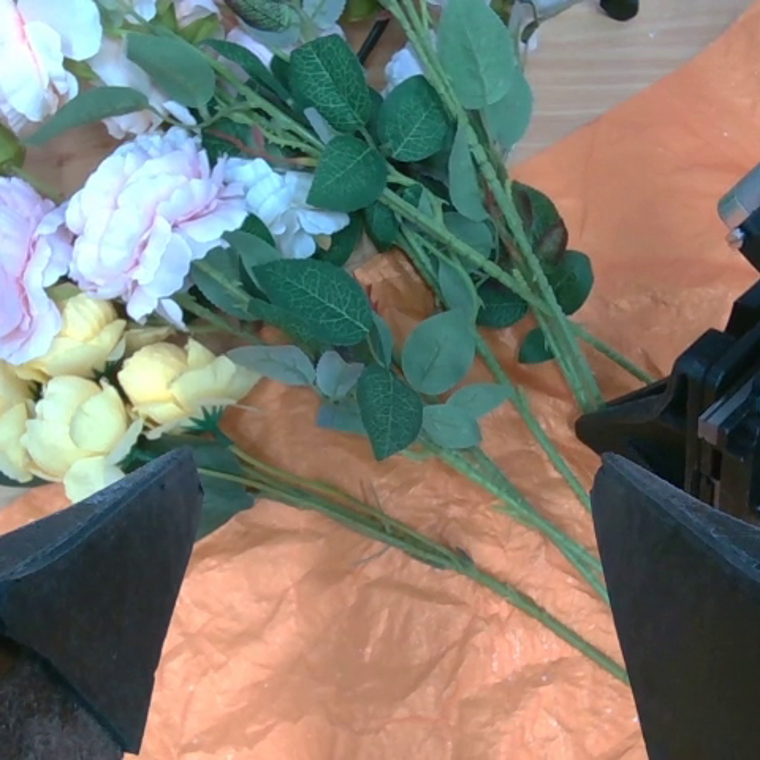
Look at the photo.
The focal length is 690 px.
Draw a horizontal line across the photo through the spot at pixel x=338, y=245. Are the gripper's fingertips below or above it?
Below
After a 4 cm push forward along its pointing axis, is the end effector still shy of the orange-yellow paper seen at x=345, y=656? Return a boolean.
False
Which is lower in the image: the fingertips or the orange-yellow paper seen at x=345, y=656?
The orange-yellow paper seen at x=345, y=656
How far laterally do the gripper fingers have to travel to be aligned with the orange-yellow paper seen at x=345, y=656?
2.5 cm left
